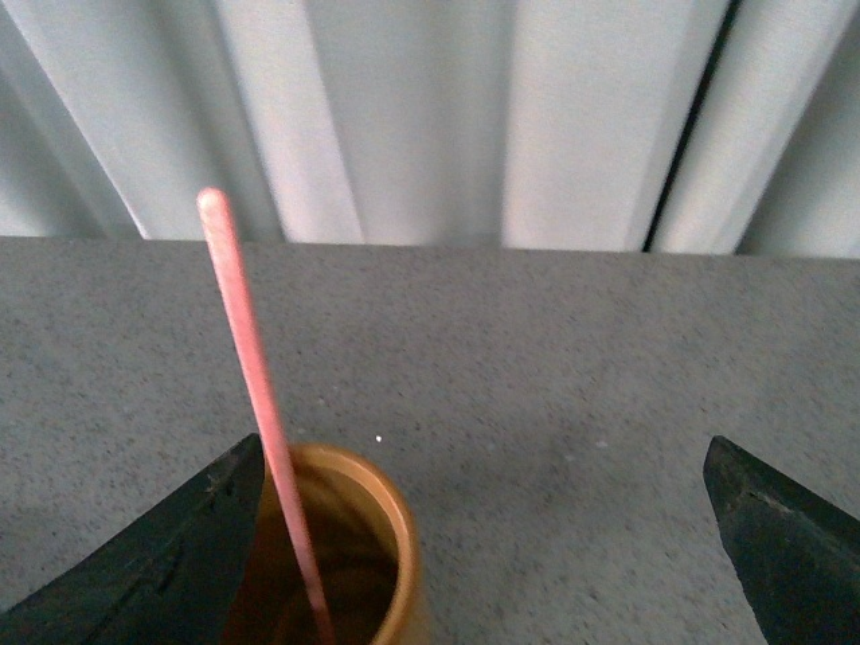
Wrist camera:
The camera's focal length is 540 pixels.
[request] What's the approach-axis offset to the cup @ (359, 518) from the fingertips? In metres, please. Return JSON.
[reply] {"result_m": 0.067}
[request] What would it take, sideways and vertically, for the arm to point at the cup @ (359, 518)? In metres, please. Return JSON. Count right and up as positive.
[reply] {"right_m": -0.036, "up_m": -0.098}
